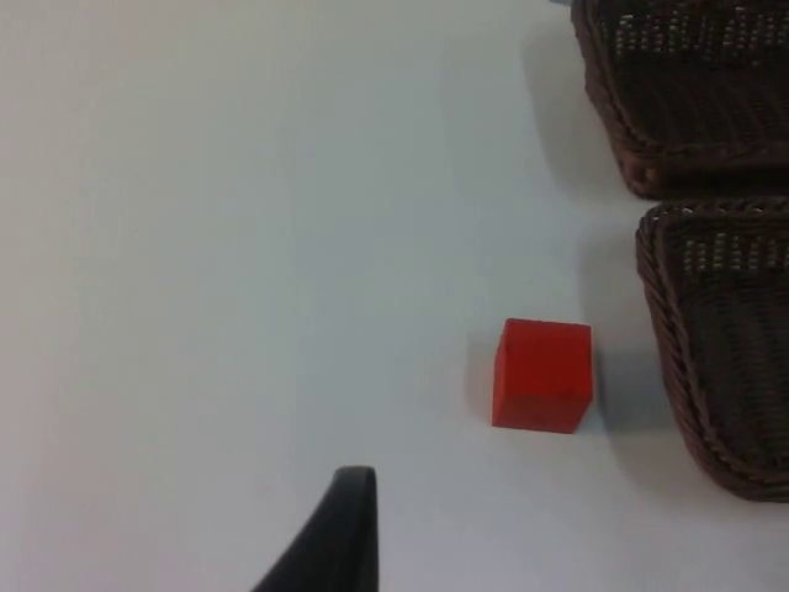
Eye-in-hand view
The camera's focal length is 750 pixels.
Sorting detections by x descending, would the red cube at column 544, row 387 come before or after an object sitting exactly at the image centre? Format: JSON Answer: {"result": "before"}
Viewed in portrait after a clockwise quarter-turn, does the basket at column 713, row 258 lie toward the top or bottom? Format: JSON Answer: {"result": "bottom"}
